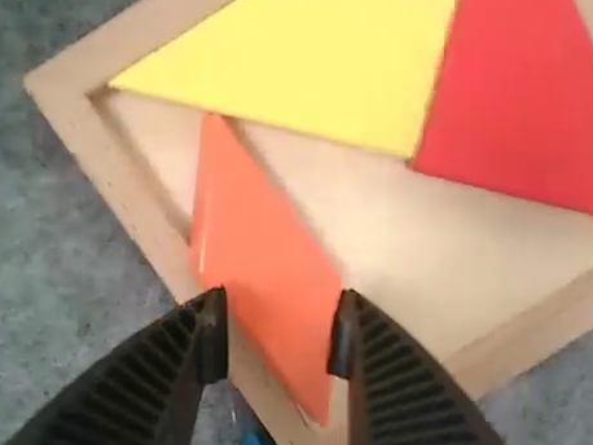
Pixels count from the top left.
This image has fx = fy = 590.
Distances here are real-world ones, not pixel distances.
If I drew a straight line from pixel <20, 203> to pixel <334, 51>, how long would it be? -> 7.9 centimeters or so.
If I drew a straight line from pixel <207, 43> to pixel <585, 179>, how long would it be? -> 9.4 centimeters or so.
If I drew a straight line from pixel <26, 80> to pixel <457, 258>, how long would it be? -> 11.0 centimeters or so.
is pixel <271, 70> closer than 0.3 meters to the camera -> Yes
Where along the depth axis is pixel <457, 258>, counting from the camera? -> Approximately 15.2 centimeters.
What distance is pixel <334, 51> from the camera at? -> Close to 12.8 centimeters.
